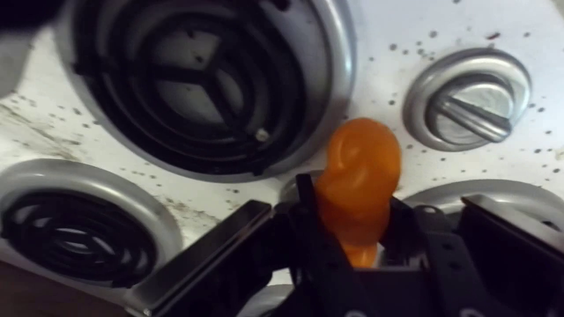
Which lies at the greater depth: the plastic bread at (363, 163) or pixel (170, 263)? plastic bread at (363, 163)
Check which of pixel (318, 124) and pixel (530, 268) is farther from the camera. pixel (318, 124)
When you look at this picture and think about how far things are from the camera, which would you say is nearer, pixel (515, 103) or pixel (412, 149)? pixel (515, 103)
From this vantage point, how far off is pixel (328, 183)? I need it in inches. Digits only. 5.7
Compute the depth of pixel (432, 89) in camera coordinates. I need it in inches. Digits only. 5.8
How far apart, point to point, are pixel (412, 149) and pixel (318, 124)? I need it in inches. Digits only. 2.2
